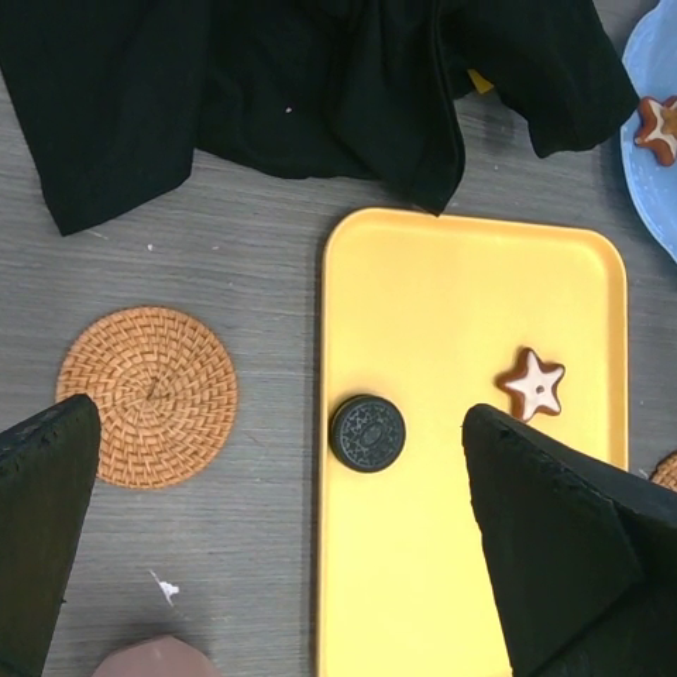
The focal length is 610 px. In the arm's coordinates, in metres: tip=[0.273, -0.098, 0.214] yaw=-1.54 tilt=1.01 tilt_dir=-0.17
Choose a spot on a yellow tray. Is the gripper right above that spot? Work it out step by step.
Yellow tray: at (452, 289)
Going straight down, the gripper lands at: (174, 409)
Gap right in the image: about 0.172 m
Gap up in the image: about 0.076 m
Image right, in the arm's axes = (cos(yaw), sin(yaw)) = (cos(-1.54), sin(-1.54)) = (0.031, -1.000)
Image up, in the arm's axes = (-sin(yaw), cos(yaw)) = (1.000, 0.031)
Move = gap right * image right + gap up * image up = 0.172 * (0.031, -1.000) + 0.076 * (1.000, 0.031) = (0.081, -0.170) m
Goal = tip + move = (0.273, -0.098) + (0.081, -0.170) = (0.354, -0.268) m
Length of the move = sqrt(0.081^2 + (-0.170)^2) = 0.188 m
Lined up (within 0.02 m)? 0.188 >= 0.02, so no
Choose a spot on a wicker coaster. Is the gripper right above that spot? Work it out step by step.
Wicker coaster: at (148, 363)
Going straight down, the gripper lands at: (174, 409)
Gap right in the image: about -0.015 m
Gap up in the image: about 0.024 m
Image right, in the arm's axes = (cos(yaw), sin(yaw)) = (cos(-1.54), sin(-1.54)) = (0.031, -1.000)
Image up, in the arm's axes = (-sin(yaw), cos(yaw)) = (1.000, 0.031)
Move = gap right * image right + gap up * image up = -0.015 * (0.031, -1.000) + 0.024 * (1.000, 0.031) = (0.024, 0.016) m
Goal = tip + move = (0.273, -0.098) + (0.024, 0.016) = (0.297, -0.082) m
Length of the move = sqrt(0.024^2 + 0.016^2) = 0.029 m
Lined up (within 0.02 m)? 0.029 >= 0.02, so no
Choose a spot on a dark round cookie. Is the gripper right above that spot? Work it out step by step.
Dark round cookie: at (368, 422)
Going straight down, the gripper lands at: (174, 409)
Gap right in the image: about 0.111 m
Gap up in the image: about -0.007 m
Image right, in the arm's axes = (cos(yaw), sin(yaw)) = (cos(-1.54), sin(-1.54)) = (0.031, -1.000)
Image up, in the arm's axes = (-sin(yaw), cos(yaw)) = (1.000, 0.031)
Move = gap right * image right + gap up * image up = 0.111 * (0.031, -1.000) + (-0.007) * (1.000, 0.031) = (-0.004, -0.111) m
Goal = tip + move = (0.273, -0.098) + (-0.004, -0.111) = (0.269, -0.209) m
Length of the move = sqrt((-0.004)^2 + (-0.111)^2) = 0.111 m
Lined up (within 0.02 m)? 0.111 >= 0.02, so no
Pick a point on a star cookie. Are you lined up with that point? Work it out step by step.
Star cookie: at (531, 381)
Going straight down, the gripper lands at: (174, 409)
Gap right in the image: about 0.225 m
Gap up in the image: about 0.018 m
Image right, in the arm's axes = (cos(yaw), sin(yaw)) = (cos(-1.54), sin(-1.54)) = (0.031, -1.000)
Image up, in the arm's axes = (-sin(yaw), cos(yaw)) = (1.000, 0.031)
Move = gap right * image right + gap up * image up = 0.225 * (0.031, -1.000) + 0.018 * (1.000, 0.031) = (0.025, -0.224) m
Goal = tip + move = (0.273, -0.098) + (0.025, -0.224) = (0.298, -0.322) m
Length of the move = sqrt(0.025^2 + (-0.224)^2) = 0.225 m
Lined up (within 0.02 m)? 0.225 >= 0.02, so no
